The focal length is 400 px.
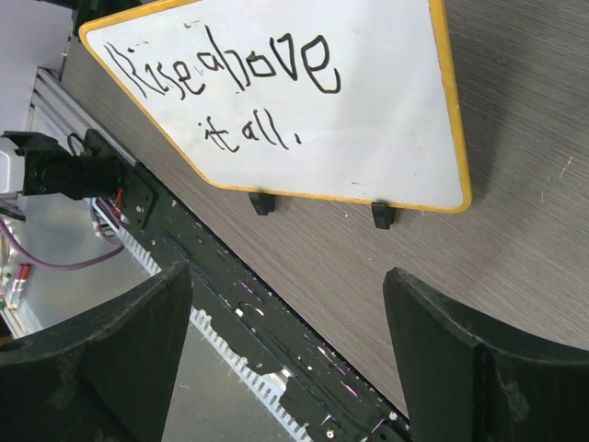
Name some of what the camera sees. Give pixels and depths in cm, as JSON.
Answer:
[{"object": "whiteboard", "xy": [370, 120], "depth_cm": 27.6}]

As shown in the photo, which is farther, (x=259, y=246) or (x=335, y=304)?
(x=259, y=246)

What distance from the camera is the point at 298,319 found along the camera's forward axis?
0.454 m

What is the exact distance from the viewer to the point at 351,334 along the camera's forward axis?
417 millimetres

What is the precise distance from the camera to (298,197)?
17.31 inches

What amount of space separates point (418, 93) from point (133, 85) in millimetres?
260

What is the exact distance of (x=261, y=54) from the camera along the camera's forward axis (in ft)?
0.883

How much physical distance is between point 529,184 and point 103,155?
583 millimetres

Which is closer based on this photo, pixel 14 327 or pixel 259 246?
pixel 259 246

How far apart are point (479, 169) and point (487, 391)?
0.298m

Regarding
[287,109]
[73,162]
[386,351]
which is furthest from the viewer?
[73,162]

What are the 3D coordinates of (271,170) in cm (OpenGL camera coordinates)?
(-2.3, 4.9, -39.3)

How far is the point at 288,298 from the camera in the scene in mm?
459

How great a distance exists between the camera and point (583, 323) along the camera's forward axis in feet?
0.987

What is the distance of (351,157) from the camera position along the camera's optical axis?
32.3cm

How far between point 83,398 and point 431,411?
8.0 cm

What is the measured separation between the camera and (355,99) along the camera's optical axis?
26.7 cm

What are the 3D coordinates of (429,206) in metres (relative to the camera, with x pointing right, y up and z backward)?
(0.113, 0.012, -0.333)
